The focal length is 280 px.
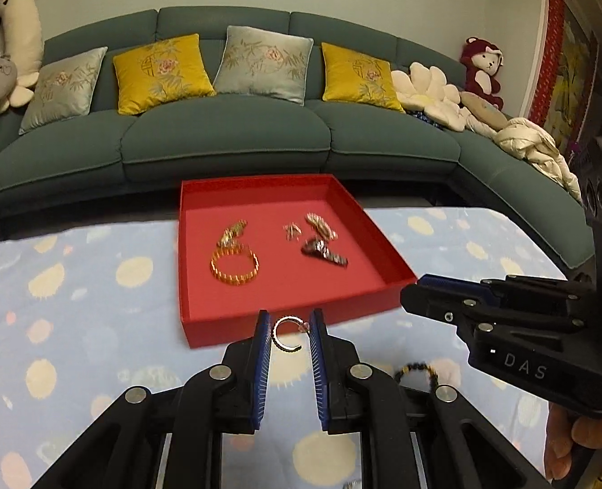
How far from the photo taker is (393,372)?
242 millimetres

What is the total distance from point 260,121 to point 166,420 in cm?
92.4

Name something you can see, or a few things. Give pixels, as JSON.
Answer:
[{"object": "gold C-shaped hoop earring", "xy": [276, 336]}]

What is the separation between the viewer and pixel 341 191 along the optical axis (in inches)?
16.51

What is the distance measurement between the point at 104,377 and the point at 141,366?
0.041 m

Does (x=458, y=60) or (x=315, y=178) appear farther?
(x=458, y=60)

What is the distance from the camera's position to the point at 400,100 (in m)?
1.233

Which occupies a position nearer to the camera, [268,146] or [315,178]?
[315,178]

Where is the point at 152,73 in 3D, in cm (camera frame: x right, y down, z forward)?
(-60.0, -70.9, 86.8)

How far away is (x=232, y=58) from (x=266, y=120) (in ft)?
1.570

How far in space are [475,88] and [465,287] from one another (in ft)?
7.212

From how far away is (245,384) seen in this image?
0.074 m

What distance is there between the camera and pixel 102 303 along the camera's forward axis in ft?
0.811

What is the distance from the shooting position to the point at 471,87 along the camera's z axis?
155.5cm

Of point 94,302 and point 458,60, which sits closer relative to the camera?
point 94,302

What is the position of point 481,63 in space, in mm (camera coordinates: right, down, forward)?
(1388, -1380, 1447)

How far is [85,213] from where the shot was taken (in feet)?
3.076

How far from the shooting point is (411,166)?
3.437 ft
